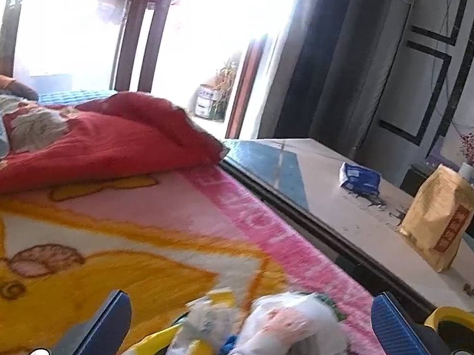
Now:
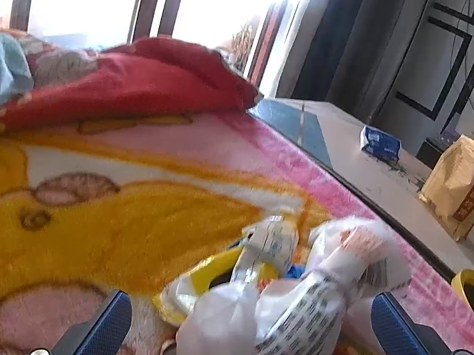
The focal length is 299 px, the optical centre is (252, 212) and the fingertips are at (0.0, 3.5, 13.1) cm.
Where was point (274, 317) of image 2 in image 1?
out of view
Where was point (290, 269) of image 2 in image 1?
[228, 340]
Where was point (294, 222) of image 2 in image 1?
[248, 286]
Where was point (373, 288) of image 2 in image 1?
out of view
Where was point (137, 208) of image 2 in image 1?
[99, 279]
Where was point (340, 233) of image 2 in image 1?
[270, 312]
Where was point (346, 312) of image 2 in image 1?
out of view
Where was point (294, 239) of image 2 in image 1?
[232, 313]
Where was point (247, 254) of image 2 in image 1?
[184, 332]
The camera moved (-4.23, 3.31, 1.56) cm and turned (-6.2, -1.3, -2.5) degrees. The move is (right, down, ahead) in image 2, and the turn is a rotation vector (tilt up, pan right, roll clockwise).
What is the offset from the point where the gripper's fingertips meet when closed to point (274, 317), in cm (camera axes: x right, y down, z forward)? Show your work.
Match in image 1: out of view, so can't triangulate
Depth by eye ≈ 11.9 cm
Right of the camera ≈ 0.9 cm
Down from the camera ≈ 4.4 cm
From the fingertips = (right, down, depth) - fingertips = (0.9, 4.4, 11.9) - (0.0, 3.5, 13.1) = (0.9, 0.9, -1.2) cm
Between the fingers? yes
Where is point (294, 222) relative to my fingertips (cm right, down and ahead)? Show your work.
Match in image 1: (248, 286)
Lens distortion: small
Without the rotation = (248, 286) rotated by (6.2, 1.3, 2.5) degrees = (252, 252)
Shift in x = 252 - 294 = -42 px
Pixels from centre = 252 - 252 = 0 px
Depth = (focal length * move right - pixels from centre * move ahead) / shift = (299 * (-4.23) - 0 * 1.56) / (-42) = (-1264.77 - 0) / (-42) = -1264.77 / (-42) = 30.1 cm
Right of the camera = (x - centre x) * depth / focal length = (294 - 252) * 30.1 / 299 = 4.2 cm
Down from the camera = (y - centre y) * depth / focal length = (222 - 212) * 30.1 / 299 = 1.0 cm
From the fingertips = (right, down, depth) - fingertips = (4.2, 1.0, 30.1) - (0.0, 3.5, 13.1) = (4.2, -2.5, 17.0) cm
Between the fingers? no
